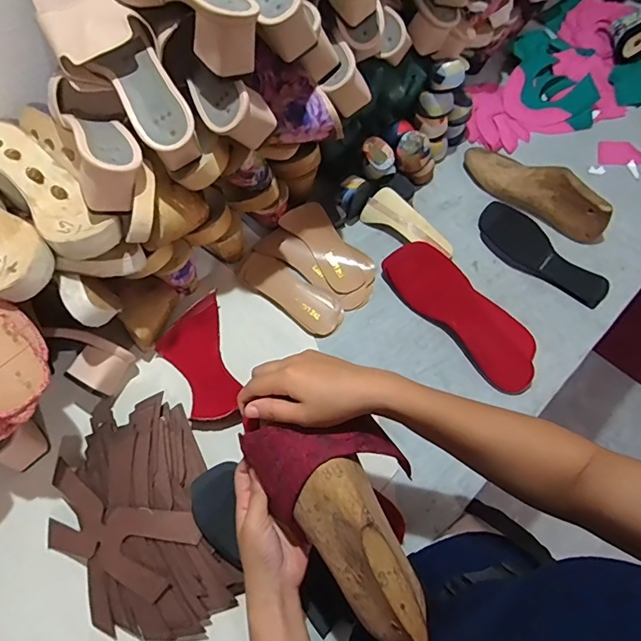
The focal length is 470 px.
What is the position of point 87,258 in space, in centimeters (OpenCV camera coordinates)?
(-24.2, -6.4, 48.5)

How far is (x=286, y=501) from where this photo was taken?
39.9cm

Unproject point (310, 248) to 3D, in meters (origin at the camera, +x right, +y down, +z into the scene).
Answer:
(-0.016, -0.110, 0.710)

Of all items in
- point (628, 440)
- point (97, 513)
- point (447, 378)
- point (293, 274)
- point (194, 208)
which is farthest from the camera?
point (628, 440)

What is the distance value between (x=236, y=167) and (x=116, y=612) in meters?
0.499

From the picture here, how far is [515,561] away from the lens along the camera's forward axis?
1.400 feet

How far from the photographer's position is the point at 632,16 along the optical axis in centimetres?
92.8

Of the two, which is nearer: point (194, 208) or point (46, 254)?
point (46, 254)

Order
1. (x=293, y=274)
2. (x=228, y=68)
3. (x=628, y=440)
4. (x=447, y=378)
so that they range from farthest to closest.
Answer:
(x=628, y=440) → (x=293, y=274) → (x=447, y=378) → (x=228, y=68)

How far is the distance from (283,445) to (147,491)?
0.651ft

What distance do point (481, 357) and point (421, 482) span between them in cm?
18.5

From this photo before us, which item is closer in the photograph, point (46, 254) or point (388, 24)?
point (46, 254)

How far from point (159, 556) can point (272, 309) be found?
0.332 meters

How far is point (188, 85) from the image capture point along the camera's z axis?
512 millimetres

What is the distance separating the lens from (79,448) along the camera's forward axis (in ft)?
1.912

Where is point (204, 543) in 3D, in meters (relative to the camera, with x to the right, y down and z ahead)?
(-0.124, 0.239, 0.497)

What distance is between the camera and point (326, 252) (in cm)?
70.8

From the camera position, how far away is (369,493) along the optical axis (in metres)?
0.395

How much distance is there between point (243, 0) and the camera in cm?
43.5

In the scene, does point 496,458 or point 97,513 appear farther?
point 97,513

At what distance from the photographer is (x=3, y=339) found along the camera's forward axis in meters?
0.446

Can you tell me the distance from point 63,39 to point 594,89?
33.62 inches

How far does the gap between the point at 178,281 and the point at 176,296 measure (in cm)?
4.5
